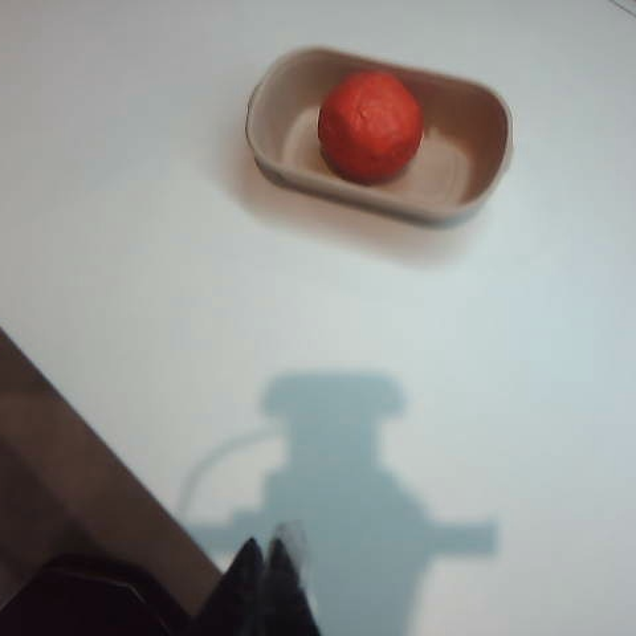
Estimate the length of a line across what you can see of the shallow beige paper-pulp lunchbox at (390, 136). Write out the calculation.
True size: about 18.7 cm
Opposite edges: (250, 101), (505, 165)
Size in pixels = sqrt((505 - 250)^2 + (165 - 101)^2) = 263 px
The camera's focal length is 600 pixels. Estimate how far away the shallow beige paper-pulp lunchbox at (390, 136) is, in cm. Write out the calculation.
Depth = focal length * true size / size in pixels = 600 * 18.7 / 263 = 42.7 cm
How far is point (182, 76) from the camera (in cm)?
51.1
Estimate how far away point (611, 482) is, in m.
0.393
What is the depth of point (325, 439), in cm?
41.0
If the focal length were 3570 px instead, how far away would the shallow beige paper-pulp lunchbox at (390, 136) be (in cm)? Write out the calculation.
Depth = focal length * true size / size in pixels = 3570 * 18.7 / 263 = 253.8 cm
